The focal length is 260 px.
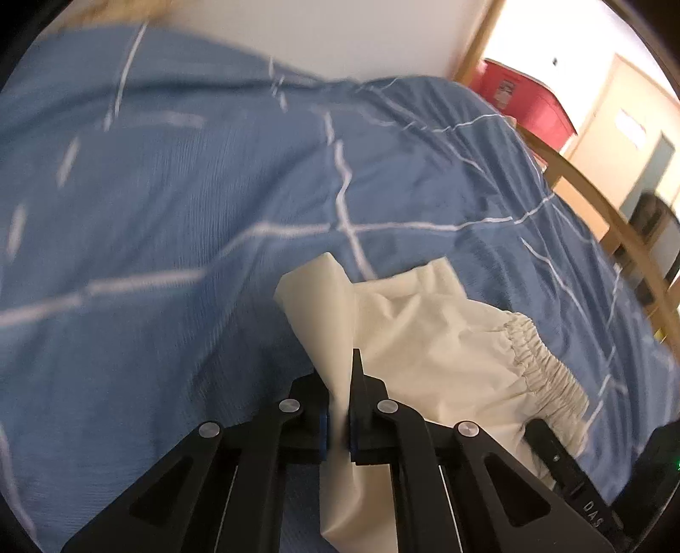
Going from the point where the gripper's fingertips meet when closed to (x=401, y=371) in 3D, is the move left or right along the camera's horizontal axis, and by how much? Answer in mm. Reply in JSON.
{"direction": "right", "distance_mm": 34}

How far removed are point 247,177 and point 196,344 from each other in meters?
0.134

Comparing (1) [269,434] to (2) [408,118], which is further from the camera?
(2) [408,118]

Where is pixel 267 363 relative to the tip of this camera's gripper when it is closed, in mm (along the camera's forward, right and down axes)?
(0, -36, 4)

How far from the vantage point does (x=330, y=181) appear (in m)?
0.220

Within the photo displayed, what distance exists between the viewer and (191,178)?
160mm

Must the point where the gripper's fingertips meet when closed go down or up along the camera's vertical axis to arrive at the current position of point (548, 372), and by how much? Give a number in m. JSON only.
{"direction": "down", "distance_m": 0.027}

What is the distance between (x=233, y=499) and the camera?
3.8cm

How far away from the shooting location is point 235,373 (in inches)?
4.81

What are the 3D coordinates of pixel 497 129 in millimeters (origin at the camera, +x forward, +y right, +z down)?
(514, 435, -436)

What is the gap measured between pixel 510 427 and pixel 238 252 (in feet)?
0.700

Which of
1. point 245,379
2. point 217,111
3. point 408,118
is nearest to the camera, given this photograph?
point 245,379

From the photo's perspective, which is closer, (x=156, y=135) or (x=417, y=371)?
(x=417, y=371)

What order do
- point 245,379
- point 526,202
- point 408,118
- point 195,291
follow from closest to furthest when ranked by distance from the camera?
1. point 245,379
2. point 195,291
3. point 526,202
4. point 408,118

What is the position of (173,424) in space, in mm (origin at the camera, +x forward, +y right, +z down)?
(99, -81, 67)

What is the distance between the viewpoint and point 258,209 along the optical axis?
17.9cm

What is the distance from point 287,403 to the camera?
0.074 metres

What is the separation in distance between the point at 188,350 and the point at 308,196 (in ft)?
0.481

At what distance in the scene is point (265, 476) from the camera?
4.6cm

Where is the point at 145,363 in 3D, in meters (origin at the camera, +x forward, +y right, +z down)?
(0.110, -0.103, 0.040)

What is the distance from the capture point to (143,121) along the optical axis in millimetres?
210

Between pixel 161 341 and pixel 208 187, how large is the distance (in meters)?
0.114

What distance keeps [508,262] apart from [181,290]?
0.331 metres

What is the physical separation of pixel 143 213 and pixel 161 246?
0.092ft

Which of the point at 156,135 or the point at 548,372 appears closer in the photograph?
the point at 548,372

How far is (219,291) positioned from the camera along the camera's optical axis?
0.144m

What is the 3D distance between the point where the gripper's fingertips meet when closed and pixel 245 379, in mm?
48
